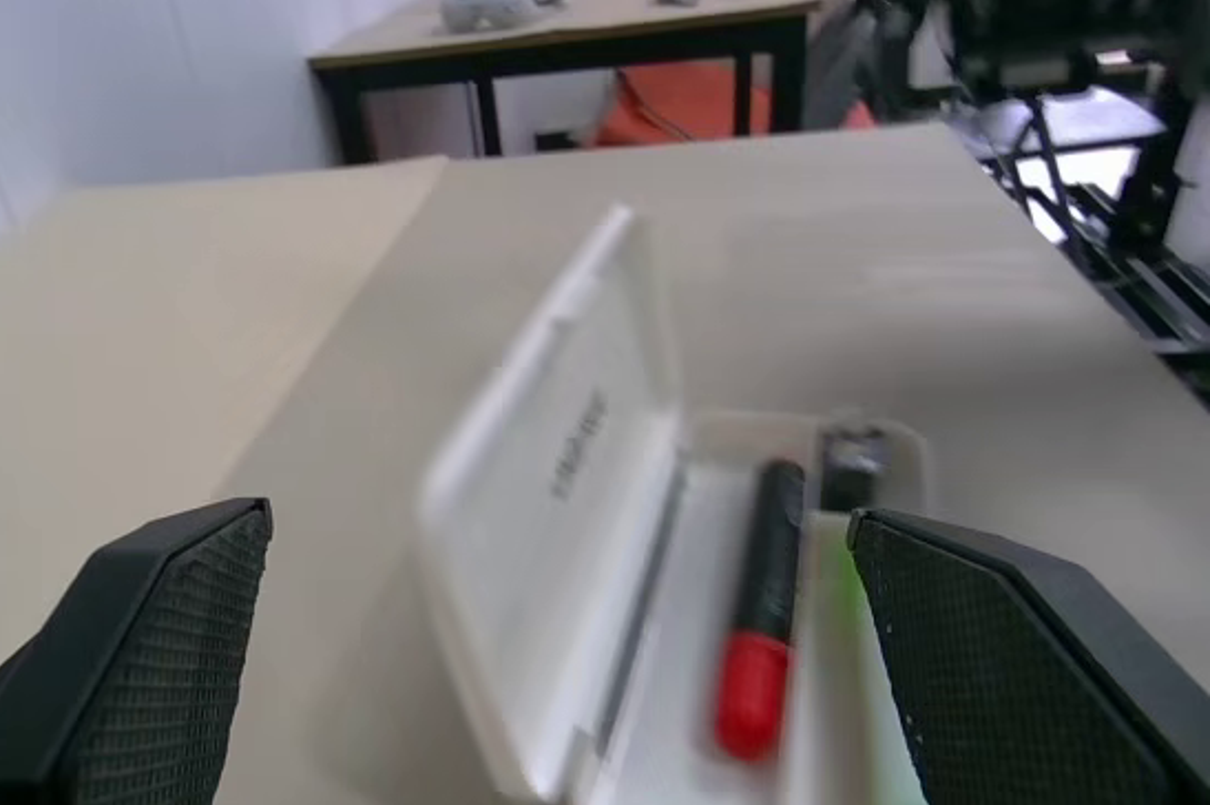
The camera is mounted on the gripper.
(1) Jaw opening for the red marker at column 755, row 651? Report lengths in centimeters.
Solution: It measures about 1.5 centimeters.
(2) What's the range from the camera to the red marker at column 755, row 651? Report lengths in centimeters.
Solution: It's 23.8 centimeters away.
